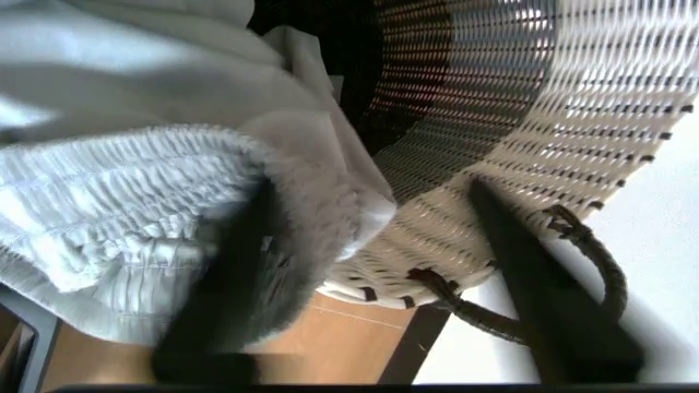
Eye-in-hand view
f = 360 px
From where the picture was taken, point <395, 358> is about 88.8 cm away.
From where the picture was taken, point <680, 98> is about 33.3 cm away.
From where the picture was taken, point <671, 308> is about 53.7 cm away.
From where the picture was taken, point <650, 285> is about 56.1 cm away.
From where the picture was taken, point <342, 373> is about 84.8 cm away.
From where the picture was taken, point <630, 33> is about 34.9 cm away.
